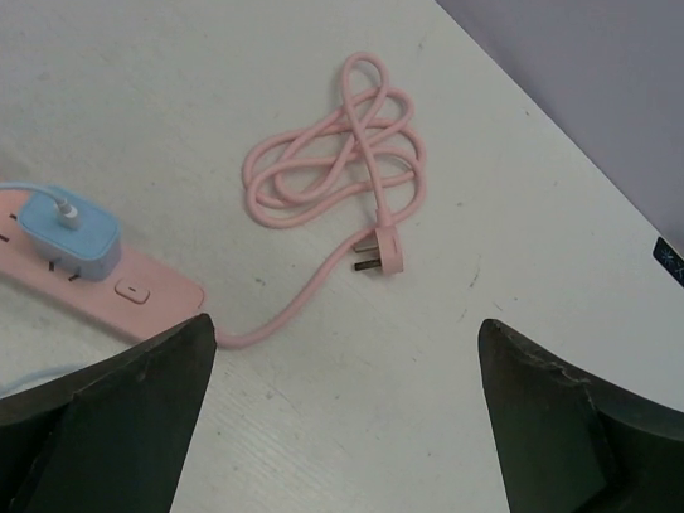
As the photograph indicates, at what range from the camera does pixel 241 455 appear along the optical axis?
0.305 metres

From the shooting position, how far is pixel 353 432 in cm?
33.6

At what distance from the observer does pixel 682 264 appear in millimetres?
542

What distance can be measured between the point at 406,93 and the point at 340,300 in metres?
0.206

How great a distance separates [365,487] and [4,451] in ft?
0.974

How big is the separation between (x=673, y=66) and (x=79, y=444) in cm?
53.0

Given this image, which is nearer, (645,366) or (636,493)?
(636,493)

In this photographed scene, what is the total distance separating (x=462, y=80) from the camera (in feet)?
1.618

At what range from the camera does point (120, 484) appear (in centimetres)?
9.6

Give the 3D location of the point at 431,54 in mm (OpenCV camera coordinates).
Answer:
(88, -198, 488)

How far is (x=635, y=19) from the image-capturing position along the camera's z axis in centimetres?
42.6

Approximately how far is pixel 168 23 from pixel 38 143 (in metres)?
0.137

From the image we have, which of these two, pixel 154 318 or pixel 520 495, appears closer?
pixel 520 495

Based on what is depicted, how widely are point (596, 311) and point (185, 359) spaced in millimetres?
440

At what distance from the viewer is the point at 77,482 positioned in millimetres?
82

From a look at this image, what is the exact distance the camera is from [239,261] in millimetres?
346

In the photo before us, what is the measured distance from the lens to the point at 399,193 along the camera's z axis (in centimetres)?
41.9

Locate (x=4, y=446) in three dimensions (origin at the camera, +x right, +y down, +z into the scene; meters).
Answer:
(-0.045, 0.025, 0.067)

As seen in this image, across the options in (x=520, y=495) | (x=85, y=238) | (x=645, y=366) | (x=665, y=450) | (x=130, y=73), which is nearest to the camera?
(x=665, y=450)

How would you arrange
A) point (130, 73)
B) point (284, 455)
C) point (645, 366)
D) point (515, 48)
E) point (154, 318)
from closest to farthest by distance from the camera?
point (154, 318) < point (284, 455) < point (130, 73) < point (645, 366) < point (515, 48)

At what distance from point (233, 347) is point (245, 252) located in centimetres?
6.7

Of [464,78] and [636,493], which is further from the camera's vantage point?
[464,78]

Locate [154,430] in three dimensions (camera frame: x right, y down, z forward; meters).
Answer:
(-0.042, 0.039, 0.111)
